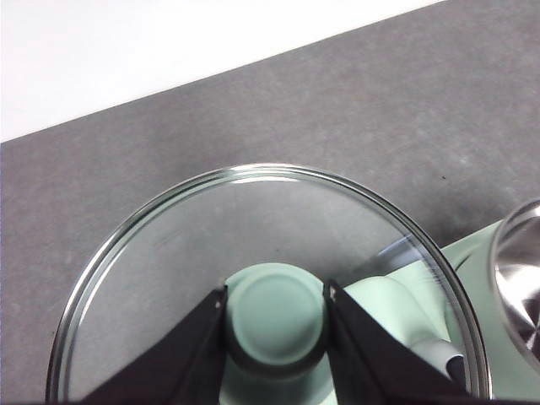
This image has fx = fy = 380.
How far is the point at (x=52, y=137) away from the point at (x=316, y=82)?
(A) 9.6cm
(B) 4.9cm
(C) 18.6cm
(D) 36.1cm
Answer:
D
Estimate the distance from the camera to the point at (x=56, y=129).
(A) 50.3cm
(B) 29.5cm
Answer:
A
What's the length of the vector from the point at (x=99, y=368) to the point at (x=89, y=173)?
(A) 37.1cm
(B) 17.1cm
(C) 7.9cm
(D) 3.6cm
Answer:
A
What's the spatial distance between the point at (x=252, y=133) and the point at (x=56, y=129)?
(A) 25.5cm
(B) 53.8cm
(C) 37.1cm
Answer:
A
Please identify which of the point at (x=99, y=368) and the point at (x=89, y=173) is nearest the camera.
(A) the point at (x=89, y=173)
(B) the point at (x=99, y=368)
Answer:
B
